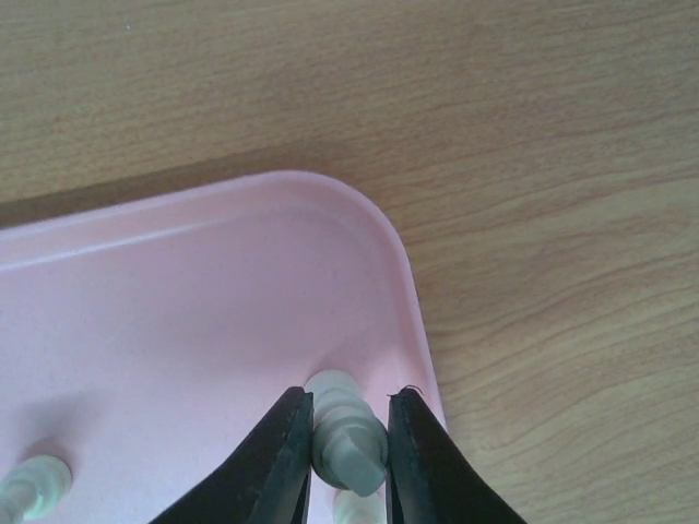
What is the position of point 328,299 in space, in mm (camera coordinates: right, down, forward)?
(-7, 12, 132)

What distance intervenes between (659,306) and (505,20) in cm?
11.0

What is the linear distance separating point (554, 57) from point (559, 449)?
131mm

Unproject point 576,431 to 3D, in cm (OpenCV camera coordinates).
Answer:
(7.5, 5.7, 14.2)

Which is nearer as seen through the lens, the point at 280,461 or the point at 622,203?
the point at 280,461

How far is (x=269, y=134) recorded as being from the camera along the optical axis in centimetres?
13.4

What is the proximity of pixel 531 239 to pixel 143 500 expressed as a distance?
0.478 ft

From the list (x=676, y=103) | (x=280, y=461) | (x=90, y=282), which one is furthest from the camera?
(x=676, y=103)

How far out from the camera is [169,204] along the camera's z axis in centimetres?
12.0

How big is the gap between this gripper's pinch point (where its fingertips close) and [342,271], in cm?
4.8

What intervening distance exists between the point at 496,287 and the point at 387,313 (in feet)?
0.124

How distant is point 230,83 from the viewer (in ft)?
0.438

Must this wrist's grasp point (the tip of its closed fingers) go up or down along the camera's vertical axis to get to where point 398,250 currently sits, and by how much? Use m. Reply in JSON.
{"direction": "up", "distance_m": 0.037}

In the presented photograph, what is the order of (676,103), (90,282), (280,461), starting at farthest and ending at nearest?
1. (676,103)
2. (90,282)
3. (280,461)

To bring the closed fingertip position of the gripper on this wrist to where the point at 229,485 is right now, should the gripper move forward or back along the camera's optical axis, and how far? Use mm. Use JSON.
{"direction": "back", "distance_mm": 39}

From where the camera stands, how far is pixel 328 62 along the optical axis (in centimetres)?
13.6

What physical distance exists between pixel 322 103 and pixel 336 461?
0.104 metres

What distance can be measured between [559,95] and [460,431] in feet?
0.383

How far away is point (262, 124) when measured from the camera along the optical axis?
134 mm

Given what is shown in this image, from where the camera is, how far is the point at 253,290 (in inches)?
5.12

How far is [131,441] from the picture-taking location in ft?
0.415

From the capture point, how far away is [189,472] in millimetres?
128

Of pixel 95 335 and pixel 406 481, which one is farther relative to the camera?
pixel 95 335

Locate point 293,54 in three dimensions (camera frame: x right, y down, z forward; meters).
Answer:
(-0.018, -0.066, 0.135)

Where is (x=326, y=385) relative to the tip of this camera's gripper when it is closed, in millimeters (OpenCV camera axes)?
(-8, 3, 33)

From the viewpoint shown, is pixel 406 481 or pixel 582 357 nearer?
pixel 406 481

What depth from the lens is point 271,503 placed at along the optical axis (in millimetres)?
60
